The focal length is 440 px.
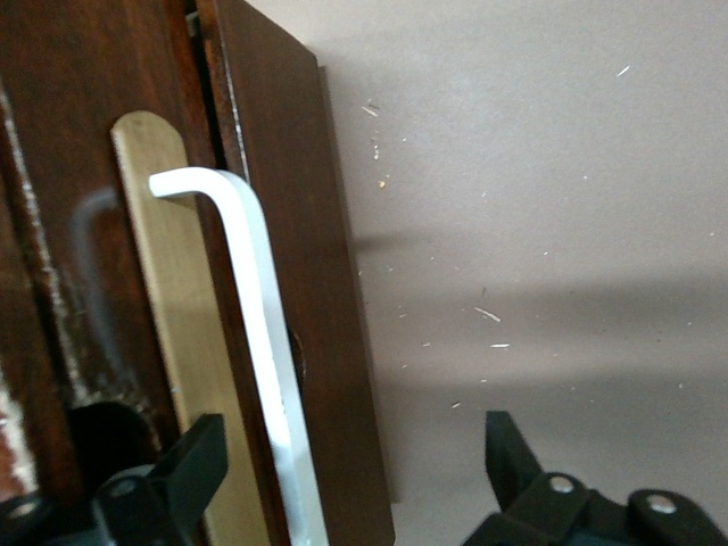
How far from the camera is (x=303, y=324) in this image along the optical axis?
207 mm

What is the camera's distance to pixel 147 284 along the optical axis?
0.136 m

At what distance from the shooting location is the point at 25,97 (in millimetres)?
109

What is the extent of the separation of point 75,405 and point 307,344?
0.106 meters

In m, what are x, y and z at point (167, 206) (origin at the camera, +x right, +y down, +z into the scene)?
(-0.066, -0.024, 0.146)

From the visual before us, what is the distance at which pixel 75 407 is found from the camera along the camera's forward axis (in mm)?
115

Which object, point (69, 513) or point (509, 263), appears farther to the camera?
point (509, 263)

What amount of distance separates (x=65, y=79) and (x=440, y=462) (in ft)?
0.940

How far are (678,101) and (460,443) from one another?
23.2 centimetres

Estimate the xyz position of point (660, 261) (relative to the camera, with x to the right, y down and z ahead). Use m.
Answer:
(0.159, -0.009, 0.238)

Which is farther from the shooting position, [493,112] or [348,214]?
[348,214]

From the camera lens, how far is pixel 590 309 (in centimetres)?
25.3

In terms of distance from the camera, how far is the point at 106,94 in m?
0.131

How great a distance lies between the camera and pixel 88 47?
128 mm

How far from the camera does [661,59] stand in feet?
0.726

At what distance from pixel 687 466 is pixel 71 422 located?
305 millimetres

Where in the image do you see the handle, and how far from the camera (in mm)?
[263, 377], 135 mm

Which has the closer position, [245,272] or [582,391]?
[245,272]
